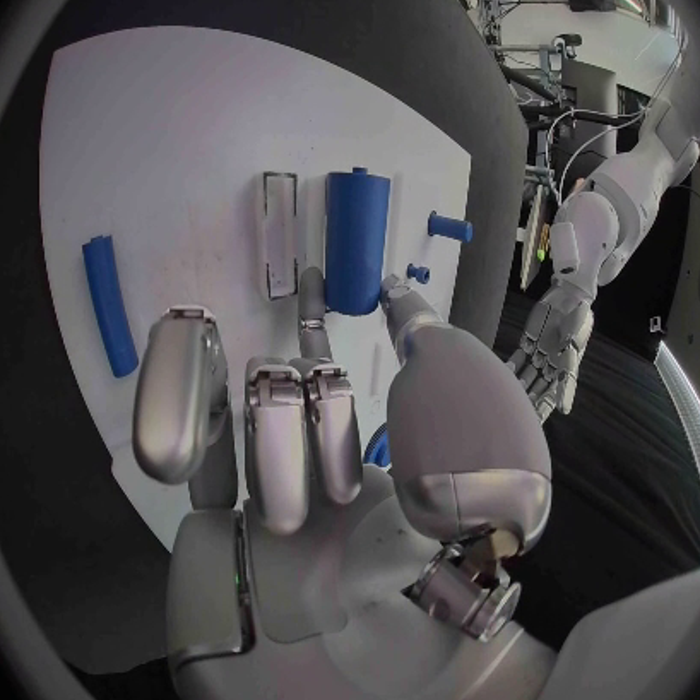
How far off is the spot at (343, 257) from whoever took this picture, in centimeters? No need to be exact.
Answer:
Along the camera's viewing axis, the spot at (343, 257) is 12cm out.
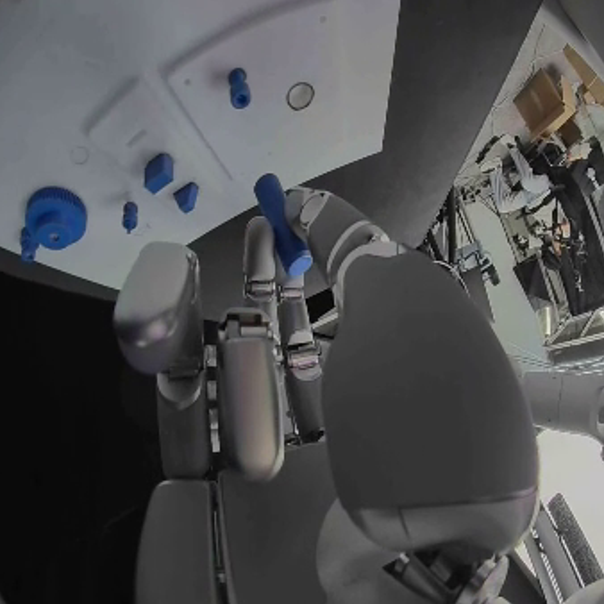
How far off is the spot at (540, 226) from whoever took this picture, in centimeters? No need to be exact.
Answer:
Along the camera's viewing axis, the spot at (540, 226) is 182cm out.
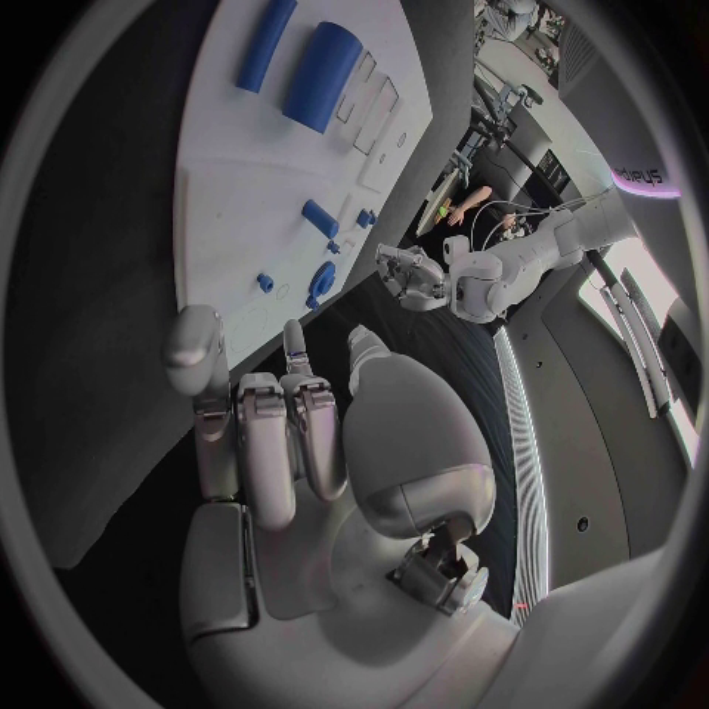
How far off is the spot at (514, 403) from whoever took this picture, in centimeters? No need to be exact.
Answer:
Along the camera's viewing axis, the spot at (514, 403) is 164cm out.
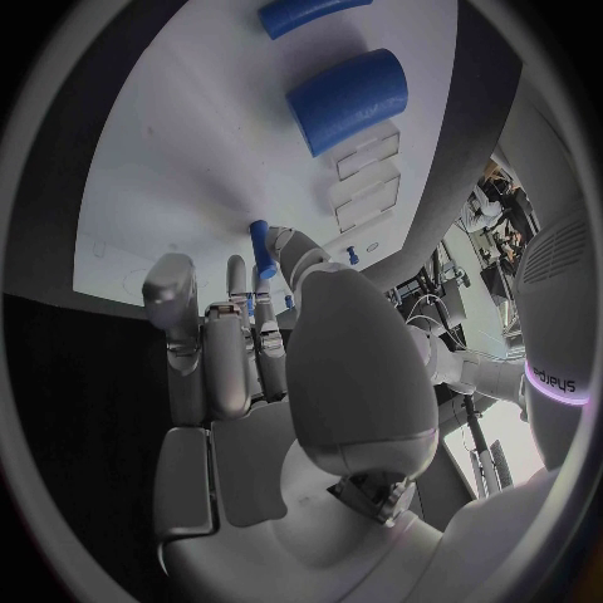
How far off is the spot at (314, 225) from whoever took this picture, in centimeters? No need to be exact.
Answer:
Along the camera's viewing axis, the spot at (314, 225) is 18cm out.
